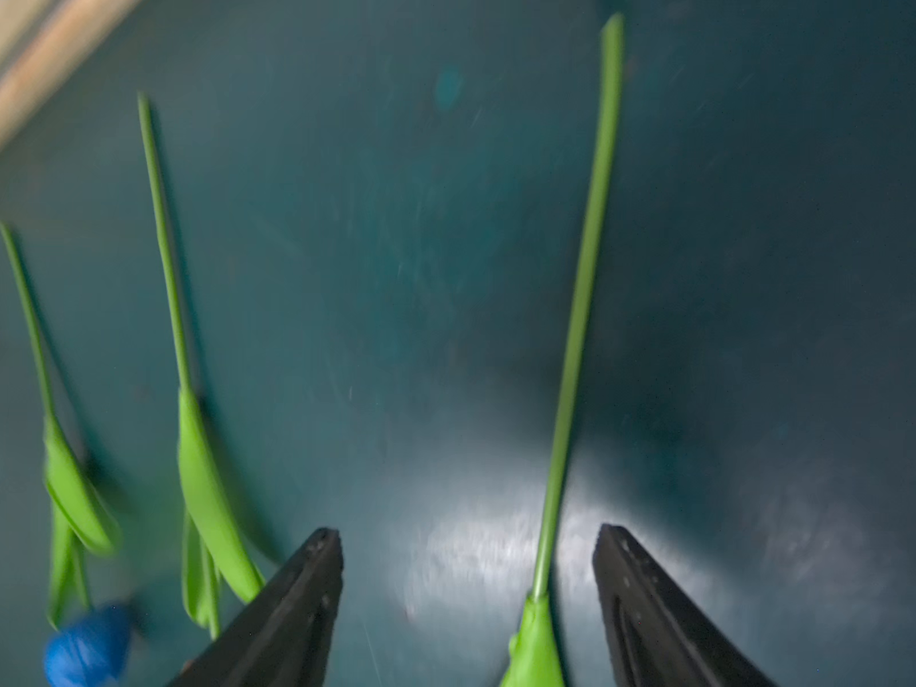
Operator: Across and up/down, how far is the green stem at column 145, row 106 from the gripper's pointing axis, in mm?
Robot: It's 193 millimeters left and 99 millimeters up.
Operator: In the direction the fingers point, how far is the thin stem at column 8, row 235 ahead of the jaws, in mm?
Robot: About 248 millimeters.
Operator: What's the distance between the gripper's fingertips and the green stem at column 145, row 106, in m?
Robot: The green stem at column 145, row 106 is 0.296 meters away.
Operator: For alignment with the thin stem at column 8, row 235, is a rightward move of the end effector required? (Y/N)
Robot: N
